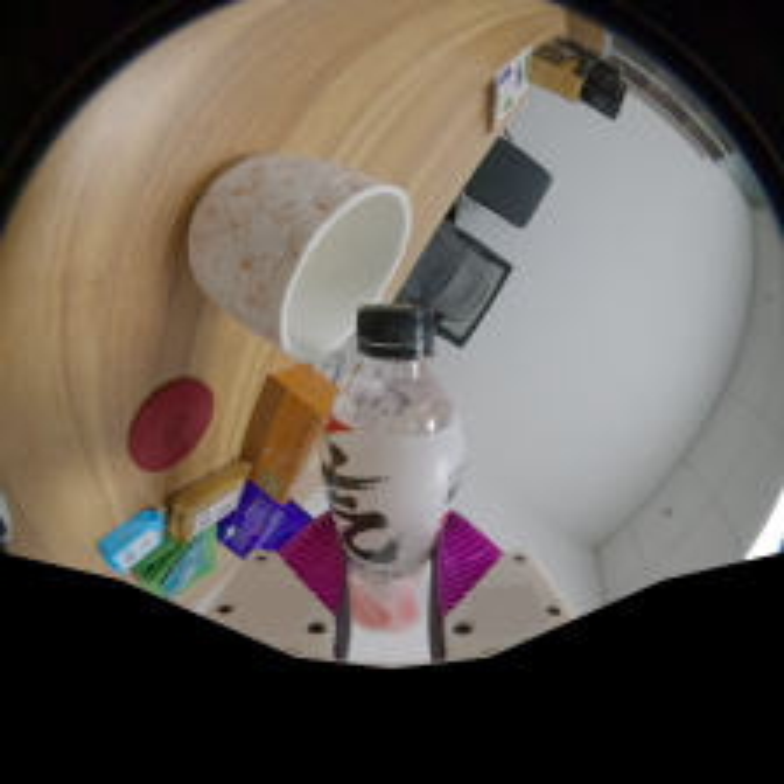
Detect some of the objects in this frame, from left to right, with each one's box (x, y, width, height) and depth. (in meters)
dark red round coaster: [130, 378, 84, 94]; 0.185 m
green snack packet: [161, 525, 56, 73]; 0.288 m
cardboard box: [168, 462, 84, 84]; 0.267 m
blue snack packet: [217, 483, 95, 77]; 0.365 m
purple snack packet: [217, 483, 59, 77]; 0.358 m
cardboard box: [242, 364, 98, 140]; 0.292 m
purple snack packet: [256, 500, 56, 50]; 0.375 m
black chair: [396, 220, 115, 126]; 1.037 m
black chair: [462, 136, 91, 92]; 1.044 m

